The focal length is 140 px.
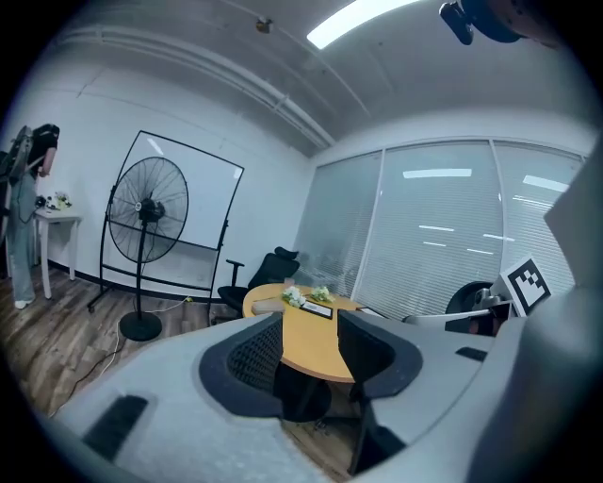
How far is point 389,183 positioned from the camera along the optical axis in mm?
1194

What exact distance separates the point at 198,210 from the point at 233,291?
0.845m

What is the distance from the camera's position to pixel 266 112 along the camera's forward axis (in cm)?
167.3

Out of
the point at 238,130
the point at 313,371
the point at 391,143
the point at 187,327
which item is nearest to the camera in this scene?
the point at 313,371

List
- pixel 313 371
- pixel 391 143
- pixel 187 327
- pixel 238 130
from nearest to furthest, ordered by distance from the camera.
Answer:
pixel 313 371, pixel 187 327, pixel 391 143, pixel 238 130

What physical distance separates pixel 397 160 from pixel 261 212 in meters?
1.710

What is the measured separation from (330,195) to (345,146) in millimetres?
779

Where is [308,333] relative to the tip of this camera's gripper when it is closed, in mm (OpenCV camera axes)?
(7, 344, 447)

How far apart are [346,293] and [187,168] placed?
1894 millimetres

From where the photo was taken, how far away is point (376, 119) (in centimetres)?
142.0

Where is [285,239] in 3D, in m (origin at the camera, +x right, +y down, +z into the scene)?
(-0.290, -0.040, 2.053)

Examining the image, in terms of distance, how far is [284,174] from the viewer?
2.014 m

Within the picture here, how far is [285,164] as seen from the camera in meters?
2.008

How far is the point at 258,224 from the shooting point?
6.096 feet

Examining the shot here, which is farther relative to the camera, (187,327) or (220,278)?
(220,278)

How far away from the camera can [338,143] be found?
1.835 metres

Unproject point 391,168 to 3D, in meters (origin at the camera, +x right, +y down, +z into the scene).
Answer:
(0.858, -0.731, 1.199)

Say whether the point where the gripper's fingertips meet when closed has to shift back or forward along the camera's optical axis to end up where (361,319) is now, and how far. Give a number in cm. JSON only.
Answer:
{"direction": "back", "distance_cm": 3.1}

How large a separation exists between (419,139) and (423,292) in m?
1.429

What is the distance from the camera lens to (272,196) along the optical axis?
193.7cm

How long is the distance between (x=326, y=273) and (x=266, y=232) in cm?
98.8

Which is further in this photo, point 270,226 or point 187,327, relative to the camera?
point 270,226

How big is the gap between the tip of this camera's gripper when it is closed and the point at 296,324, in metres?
0.594

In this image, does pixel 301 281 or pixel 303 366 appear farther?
pixel 301 281

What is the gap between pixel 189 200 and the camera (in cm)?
106.5

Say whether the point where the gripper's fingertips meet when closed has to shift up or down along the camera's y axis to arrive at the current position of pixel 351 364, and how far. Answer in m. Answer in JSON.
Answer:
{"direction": "down", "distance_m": 0.025}

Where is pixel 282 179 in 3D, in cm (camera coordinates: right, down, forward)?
(-33.8, -92.4, 200.4)
